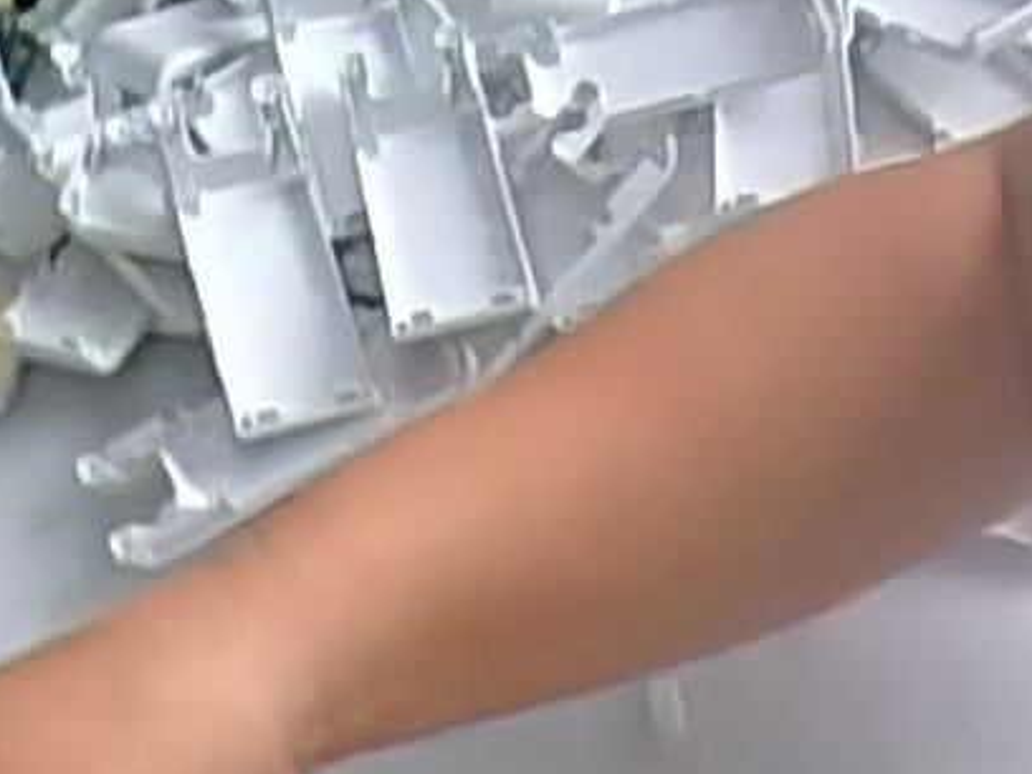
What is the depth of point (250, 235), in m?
0.521
